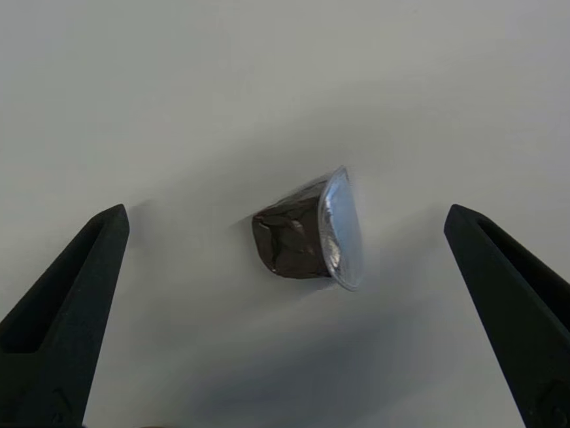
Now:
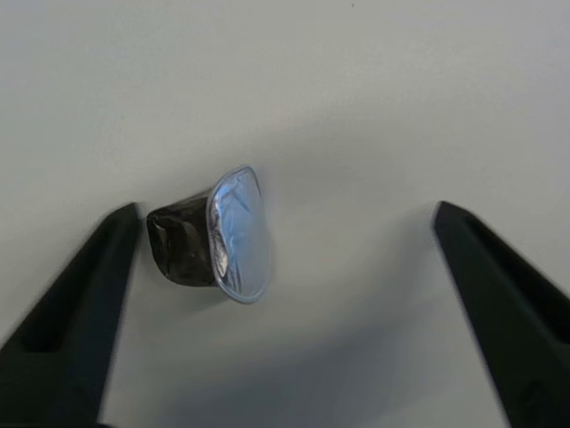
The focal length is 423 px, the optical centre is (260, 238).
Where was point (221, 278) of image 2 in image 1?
[335, 269]
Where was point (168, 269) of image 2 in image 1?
[274, 264]
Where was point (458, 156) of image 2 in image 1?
[533, 142]
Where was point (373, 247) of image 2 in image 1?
hidden
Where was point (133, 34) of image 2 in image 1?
[225, 49]
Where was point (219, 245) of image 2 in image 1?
[330, 240]
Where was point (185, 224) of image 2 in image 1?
[293, 223]
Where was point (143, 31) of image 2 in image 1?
[234, 46]
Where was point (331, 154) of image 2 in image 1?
[412, 149]
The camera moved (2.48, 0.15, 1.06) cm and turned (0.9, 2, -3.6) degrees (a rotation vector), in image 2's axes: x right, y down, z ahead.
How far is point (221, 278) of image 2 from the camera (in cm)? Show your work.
In image 1: (335, 269)
Lens distortion: small
With the camera's turn undone = (335, 269) rotated by (-0.9, -2, 3.6) degrees = (318, 280)
Parallax in x = 318 − 221 = 97 px
Pixels from centre = 318 − 260 = 58 px
Depth = (focal length × move right − pixels from centre × move ahead) / parallax = (423 × 2.48 − 58 × 1.06) / 97 = (1049.04 − 61.48) / 97 = 987.56 / 97 = 10.2 cm
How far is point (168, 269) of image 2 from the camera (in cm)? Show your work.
In image 1: (274, 264)
Lens distortion: small
With the camera's turn undone = (274, 264) rotated by (-0.9, -2, 3.6) degrees = (257, 271)
Parallax in x = 257 − 168 = 89 px
Pixels from centre = 257 − 260 = -3 px
Depth = (focal length × move right − pixels from centre × move ahead) / parallax = (423 × 2.48 − (-3) × 1.06) / 89 = (1049.04 − (-3.18)) / 89 = 1052.22 / 89 = 11.8 cm
